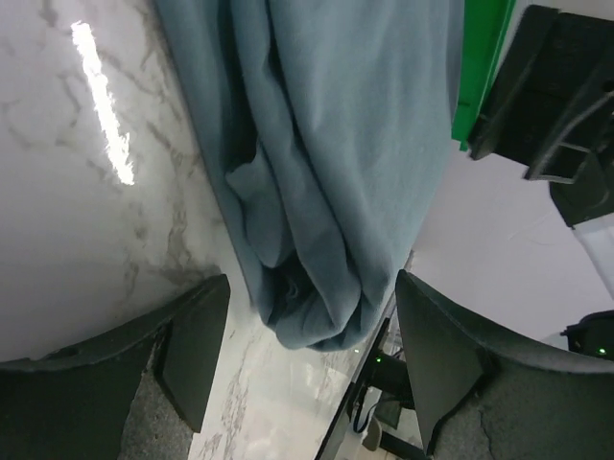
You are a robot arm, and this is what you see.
From the lens, the blue-grey cloth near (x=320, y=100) is about 11.6 centimeters away.
The lateral shift required before the jaws line up with the blue-grey cloth is 0.4 centimeters to the right.
